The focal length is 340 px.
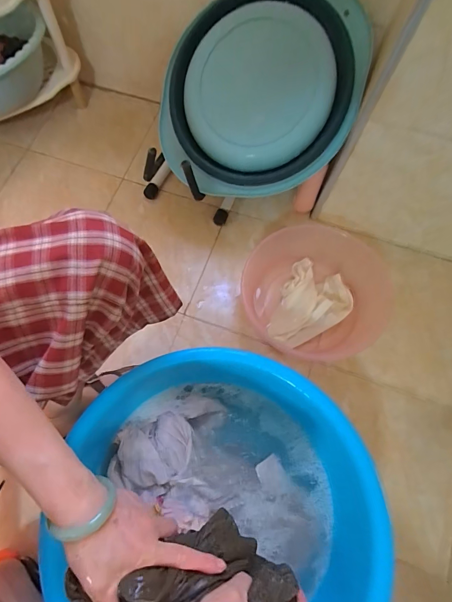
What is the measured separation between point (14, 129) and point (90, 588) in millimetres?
1077

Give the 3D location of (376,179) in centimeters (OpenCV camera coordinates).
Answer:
(29.4, -24.0, 71.7)

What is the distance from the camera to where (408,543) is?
2.084 feet

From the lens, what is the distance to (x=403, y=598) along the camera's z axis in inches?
23.87

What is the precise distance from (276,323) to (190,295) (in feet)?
0.671

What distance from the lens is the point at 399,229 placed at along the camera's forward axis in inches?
32.11

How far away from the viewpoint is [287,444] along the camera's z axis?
2.013ft

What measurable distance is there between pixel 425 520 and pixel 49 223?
787 millimetres

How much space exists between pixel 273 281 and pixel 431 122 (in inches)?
15.43

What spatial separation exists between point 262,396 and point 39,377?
1.357 ft

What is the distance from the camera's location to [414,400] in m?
0.723

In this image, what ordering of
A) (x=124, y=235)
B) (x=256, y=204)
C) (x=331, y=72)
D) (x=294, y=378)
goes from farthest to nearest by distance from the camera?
(x=256, y=204) > (x=331, y=72) > (x=294, y=378) > (x=124, y=235)

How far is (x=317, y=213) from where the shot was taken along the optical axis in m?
0.860

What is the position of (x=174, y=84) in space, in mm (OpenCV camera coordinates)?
(-109, -440, 692)

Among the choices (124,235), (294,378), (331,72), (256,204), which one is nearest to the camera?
(124,235)

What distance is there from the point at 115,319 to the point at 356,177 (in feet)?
1.936

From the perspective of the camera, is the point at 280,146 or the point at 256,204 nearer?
the point at 280,146

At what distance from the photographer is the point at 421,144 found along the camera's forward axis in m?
0.619

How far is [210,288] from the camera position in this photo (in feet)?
2.591

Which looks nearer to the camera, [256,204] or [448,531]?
[448,531]

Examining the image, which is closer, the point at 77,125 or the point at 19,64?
the point at 19,64

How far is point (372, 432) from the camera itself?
2.295 feet

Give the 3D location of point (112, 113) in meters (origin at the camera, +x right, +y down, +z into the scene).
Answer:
(-0.326, -0.528, 0.939)
